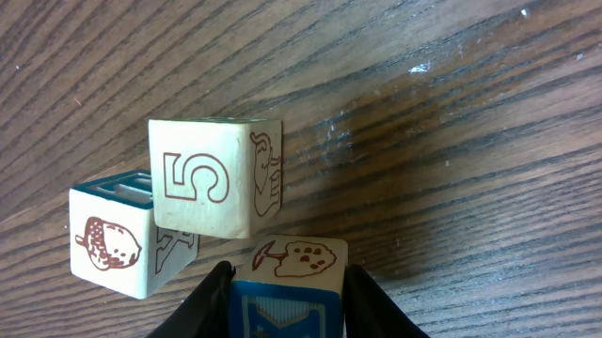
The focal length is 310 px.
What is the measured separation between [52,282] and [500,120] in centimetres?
20.0

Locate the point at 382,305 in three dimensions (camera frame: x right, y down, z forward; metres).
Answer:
(0.019, 0.031, 0.068)

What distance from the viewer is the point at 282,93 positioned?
0.101m

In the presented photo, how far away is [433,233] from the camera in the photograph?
97 millimetres

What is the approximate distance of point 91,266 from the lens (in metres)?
0.096

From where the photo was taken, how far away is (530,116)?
0.275 feet

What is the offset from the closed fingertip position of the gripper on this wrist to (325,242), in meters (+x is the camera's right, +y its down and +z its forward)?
(0.009, -0.010, 0.007)

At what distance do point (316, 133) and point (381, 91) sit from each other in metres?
0.024

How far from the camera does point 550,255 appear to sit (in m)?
0.089

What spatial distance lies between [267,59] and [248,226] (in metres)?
0.055

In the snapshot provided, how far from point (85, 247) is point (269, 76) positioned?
0.263 feet

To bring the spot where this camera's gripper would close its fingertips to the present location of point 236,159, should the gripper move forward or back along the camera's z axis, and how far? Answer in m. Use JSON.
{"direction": "back", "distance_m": 0.019}

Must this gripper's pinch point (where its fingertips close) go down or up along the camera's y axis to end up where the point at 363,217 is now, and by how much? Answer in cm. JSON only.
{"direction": "up", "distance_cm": 1.8}

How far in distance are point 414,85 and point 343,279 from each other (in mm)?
60

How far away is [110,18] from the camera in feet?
0.367

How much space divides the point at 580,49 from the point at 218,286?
111mm

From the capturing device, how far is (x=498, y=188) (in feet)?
0.293

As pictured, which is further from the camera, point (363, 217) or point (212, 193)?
point (363, 217)

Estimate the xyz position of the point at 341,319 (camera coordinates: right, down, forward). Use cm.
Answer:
(1.1, 3.7, 7.4)

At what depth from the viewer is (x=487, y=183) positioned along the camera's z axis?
0.295ft

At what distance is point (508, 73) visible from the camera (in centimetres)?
8.3

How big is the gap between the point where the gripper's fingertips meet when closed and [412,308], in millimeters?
42

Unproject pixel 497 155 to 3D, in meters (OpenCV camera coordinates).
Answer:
(0.058, -0.004, 0.088)
